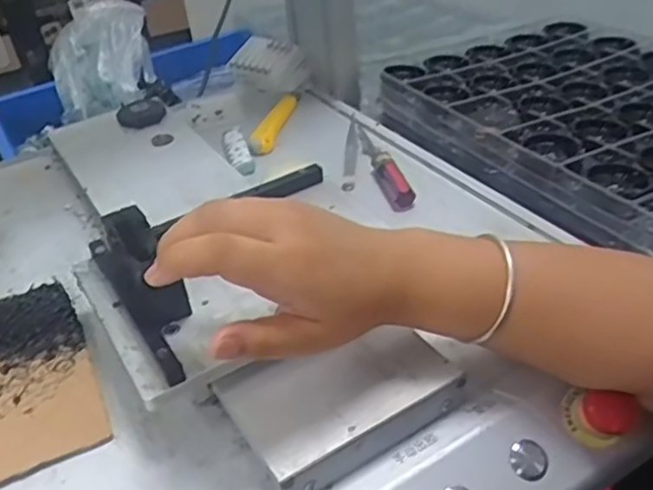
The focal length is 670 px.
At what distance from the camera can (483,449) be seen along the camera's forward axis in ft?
1.211

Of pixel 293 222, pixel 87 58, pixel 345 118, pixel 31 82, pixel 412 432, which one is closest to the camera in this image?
pixel 293 222

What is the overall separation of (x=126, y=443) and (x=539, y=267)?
0.834 ft

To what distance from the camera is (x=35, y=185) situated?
0.639m

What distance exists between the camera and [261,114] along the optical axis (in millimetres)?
685

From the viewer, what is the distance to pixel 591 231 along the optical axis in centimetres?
47.5

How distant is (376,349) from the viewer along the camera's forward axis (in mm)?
400

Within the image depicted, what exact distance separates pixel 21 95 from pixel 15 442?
2.290 ft

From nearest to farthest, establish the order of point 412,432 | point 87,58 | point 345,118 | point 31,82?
point 412,432, point 345,118, point 87,58, point 31,82

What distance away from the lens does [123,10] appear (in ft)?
2.773

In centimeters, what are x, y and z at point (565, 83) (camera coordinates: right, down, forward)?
(22.2, -15.0, 61.9)

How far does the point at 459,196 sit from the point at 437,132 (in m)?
0.088

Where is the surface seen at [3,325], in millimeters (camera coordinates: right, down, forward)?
(-219, 54, 452)

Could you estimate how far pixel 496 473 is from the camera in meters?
0.363

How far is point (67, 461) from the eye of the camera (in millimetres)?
375

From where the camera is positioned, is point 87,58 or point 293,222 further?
point 87,58

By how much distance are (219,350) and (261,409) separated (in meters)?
0.073

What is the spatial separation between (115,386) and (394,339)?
0.176 m

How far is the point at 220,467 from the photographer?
0.367 meters

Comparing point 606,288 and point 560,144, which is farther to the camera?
point 560,144

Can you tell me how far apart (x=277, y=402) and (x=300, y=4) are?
1.518ft

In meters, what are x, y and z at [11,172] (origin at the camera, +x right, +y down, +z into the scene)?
(-0.317, -0.073, 0.672)

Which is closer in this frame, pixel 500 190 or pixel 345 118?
pixel 500 190
